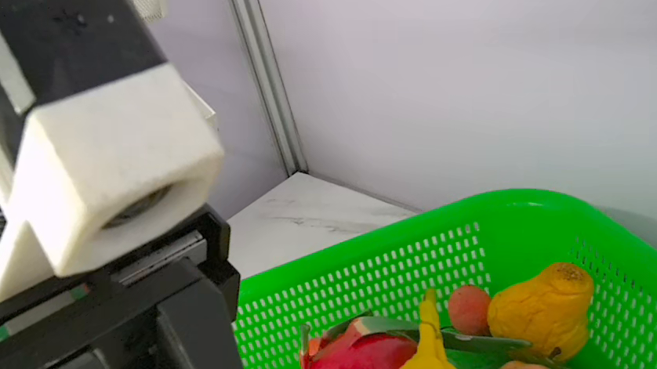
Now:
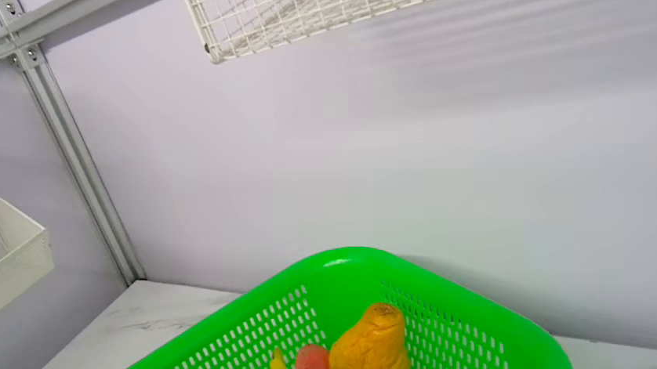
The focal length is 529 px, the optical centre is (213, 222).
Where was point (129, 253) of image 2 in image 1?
[294, 143]
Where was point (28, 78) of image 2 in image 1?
out of view
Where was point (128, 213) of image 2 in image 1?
[299, 103]
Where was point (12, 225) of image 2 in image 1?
hidden
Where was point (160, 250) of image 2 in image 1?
[327, 146]
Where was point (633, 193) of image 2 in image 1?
out of view
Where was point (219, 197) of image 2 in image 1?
[399, 103]
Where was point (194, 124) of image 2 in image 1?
[386, 17]
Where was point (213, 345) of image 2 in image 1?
[363, 263]
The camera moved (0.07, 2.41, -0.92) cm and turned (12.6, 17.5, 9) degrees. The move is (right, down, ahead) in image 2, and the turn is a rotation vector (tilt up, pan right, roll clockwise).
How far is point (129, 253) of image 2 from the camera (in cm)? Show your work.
In image 1: (294, 143)
Lens distortion: small
Without the rotation = (294, 143) rotated by (-12.6, -17.5, -9) degrees = (127, 262)
Parallax in y = 262 - 253 = 9 px, too small to triangulate
Estimated depth ≈ 86.7 cm
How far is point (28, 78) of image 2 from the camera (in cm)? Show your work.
In image 1: out of view, so can't triangulate
Estimated depth ≈ 76.3 cm
